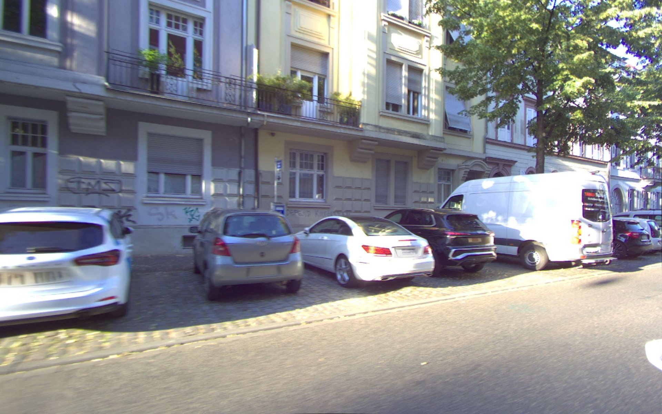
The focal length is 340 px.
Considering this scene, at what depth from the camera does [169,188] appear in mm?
10855

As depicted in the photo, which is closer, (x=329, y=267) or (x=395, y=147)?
(x=329, y=267)

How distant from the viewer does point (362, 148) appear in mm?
13497

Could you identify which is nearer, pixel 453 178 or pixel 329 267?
pixel 329 267

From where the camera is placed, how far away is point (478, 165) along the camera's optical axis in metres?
17.5

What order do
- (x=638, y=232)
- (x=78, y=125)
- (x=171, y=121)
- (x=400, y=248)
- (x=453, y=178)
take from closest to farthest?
(x=400, y=248) < (x=78, y=125) < (x=171, y=121) < (x=638, y=232) < (x=453, y=178)

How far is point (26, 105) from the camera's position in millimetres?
8830

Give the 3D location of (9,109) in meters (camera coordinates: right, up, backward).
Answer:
(-8.28, 2.45, -8.68)

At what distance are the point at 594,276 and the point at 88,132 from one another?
45.6ft

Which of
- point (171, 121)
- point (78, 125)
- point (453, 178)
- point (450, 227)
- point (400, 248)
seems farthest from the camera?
point (453, 178)

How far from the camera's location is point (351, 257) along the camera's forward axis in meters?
6.59

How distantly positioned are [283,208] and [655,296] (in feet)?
32.1

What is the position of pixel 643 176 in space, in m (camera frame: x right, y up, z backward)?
(25.26, 2.55, -27.65)

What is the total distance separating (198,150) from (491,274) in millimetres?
9433

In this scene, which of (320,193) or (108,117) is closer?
(108,117)

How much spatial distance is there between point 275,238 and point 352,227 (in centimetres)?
179

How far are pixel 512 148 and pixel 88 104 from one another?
65.1 feet

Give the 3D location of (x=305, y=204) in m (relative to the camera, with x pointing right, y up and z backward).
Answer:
(-1.07, 0.17, -12.82)

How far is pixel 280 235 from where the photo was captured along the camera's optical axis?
19.4ft

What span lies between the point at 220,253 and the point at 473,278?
221 inches

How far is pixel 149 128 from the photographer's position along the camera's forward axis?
1027 cm

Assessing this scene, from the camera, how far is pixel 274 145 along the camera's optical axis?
12.3 meters

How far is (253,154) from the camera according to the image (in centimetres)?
1191
